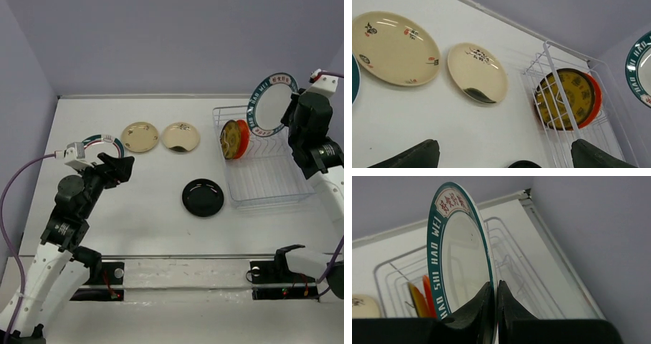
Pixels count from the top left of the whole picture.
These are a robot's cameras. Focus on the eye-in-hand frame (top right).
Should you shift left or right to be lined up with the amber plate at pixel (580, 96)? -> right
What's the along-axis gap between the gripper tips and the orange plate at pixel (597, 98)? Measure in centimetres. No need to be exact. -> 29 centimetres
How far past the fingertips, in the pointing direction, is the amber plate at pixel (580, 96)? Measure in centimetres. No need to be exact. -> 30 centimetres
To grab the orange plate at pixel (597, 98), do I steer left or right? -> right
